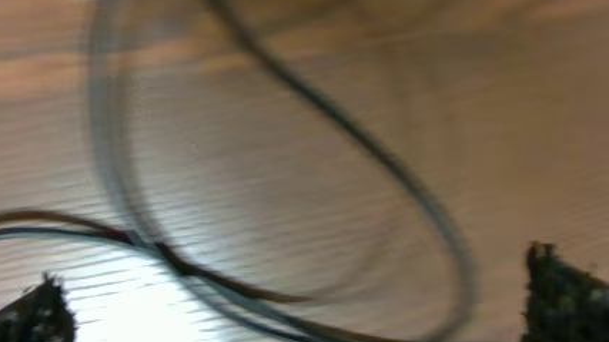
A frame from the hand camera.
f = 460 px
Q: Between the surface at x=208, y=64 and the surface at x=111, y=138, what's the distance? [inches]
A: 2.1 in
Q: Between the surface at x=131, y=19 and the surface at x=47, y=69, what's the distance? [inches]
A: 1.6 in
Q: Between the surface at x=344, y=79 and the surface at x=167, y=42, what's the distance? [inches]
A: 3.1 in
Q: How far is the surface at x=106, y=291 from me, looking through this camera? [inches]
A: 8.3 in
